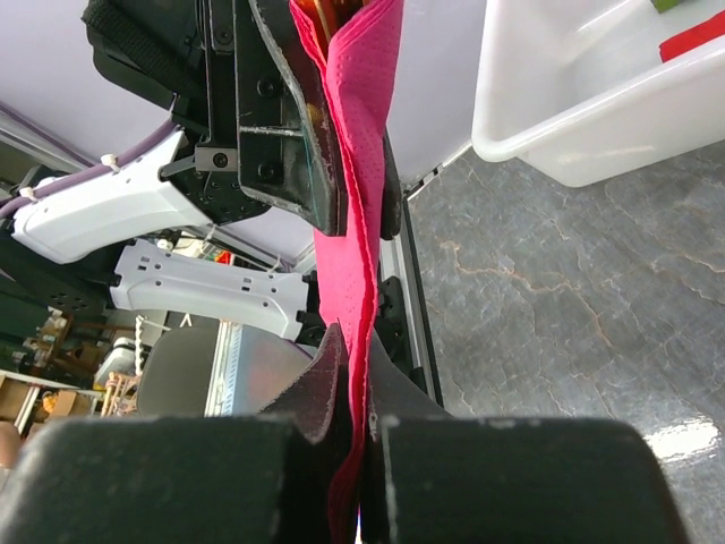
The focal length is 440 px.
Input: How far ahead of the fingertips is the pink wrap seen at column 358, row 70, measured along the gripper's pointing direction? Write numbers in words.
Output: two centimetres
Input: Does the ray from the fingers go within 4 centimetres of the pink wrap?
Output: nope
